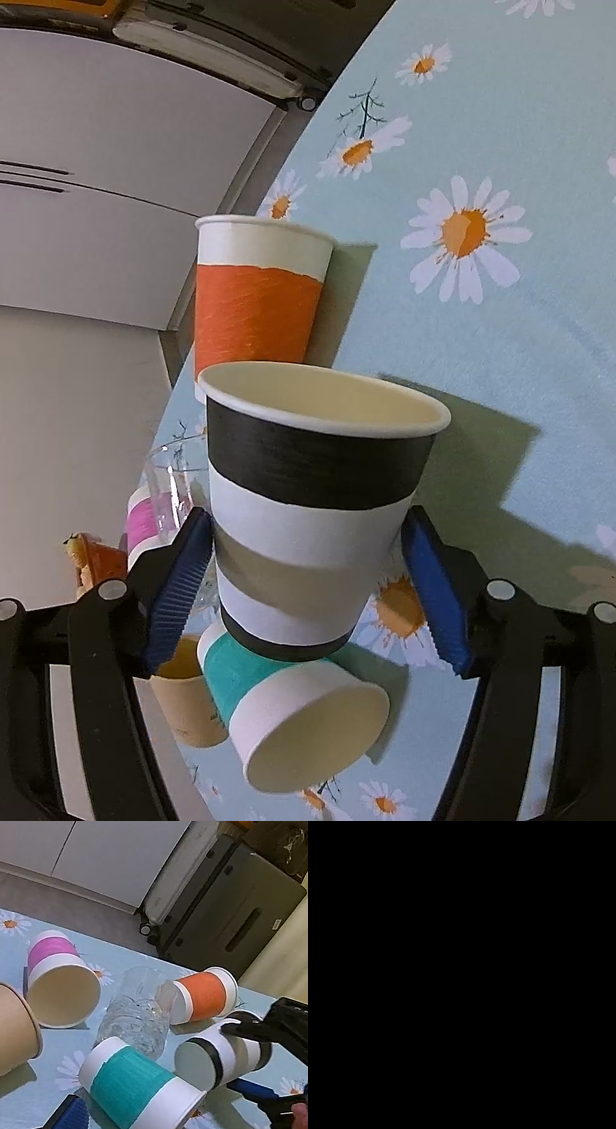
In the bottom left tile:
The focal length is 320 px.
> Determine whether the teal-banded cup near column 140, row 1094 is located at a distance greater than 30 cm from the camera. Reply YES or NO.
NO
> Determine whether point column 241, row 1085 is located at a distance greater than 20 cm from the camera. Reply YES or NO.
YES
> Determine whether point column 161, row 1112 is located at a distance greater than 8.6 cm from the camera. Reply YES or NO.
YES
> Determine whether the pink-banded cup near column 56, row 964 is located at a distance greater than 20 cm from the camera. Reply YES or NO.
YES
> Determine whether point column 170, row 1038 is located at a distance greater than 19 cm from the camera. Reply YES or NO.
YES
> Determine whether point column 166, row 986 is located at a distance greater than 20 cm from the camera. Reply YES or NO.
YES
